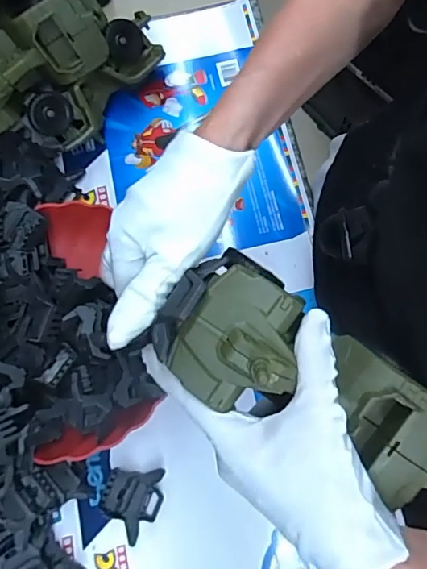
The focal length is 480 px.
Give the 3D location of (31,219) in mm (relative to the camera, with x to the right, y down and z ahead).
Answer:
(-186, -70, 497)

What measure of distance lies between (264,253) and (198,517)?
0.270m

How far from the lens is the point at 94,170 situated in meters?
0.557

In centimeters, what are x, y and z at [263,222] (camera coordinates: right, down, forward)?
(5.9, -7.4, 54.0)

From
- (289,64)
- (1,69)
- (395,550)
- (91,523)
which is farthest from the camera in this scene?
(91,523)

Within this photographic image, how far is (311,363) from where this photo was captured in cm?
27.3

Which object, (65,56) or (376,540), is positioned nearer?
(376,540)

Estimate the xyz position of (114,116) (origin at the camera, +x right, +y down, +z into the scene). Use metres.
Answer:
(-0.119, -0.205, 0.562)

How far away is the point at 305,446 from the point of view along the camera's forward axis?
270mm

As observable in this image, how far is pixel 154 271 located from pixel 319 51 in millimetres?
177

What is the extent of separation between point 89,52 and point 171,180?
285 millimetres

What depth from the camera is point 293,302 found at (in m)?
0.274

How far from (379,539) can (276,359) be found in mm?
102

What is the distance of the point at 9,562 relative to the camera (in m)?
0.471

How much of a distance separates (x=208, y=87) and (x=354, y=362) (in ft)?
1.348

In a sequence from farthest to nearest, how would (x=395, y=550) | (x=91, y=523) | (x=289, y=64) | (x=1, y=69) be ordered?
1. (x=91, y=523)
2. (x=1, y=69)
3. (x=289, y=64)
4. (x=395, y=550)

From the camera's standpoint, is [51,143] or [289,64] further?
[51,143]

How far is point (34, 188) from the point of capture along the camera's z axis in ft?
1.665

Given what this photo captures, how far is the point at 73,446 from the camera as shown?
48.0 cm

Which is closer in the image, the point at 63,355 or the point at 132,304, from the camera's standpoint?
the point at 132,304

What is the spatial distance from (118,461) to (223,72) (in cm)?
45.7

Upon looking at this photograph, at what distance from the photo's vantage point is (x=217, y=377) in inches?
11.13

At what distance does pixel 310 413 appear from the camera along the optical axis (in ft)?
0.888
